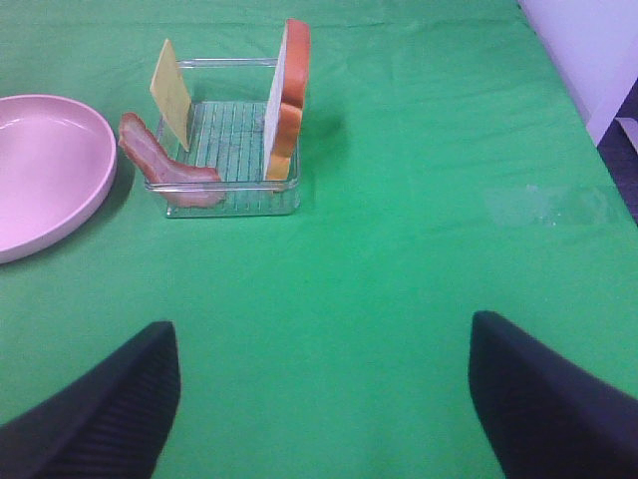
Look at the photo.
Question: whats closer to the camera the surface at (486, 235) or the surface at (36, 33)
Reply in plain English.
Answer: It looks like the surface at (486, 235) is nearer.

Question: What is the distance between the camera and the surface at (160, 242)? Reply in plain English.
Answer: Close to 0.443 m.

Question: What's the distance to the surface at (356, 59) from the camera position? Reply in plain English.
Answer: I'd estimate 0.630 m.

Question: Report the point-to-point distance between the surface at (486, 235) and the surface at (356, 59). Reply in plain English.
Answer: Estimated: 0.298 m.

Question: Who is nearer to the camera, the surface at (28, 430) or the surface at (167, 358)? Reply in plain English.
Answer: The surface at (28, 430) is closer to the camera.

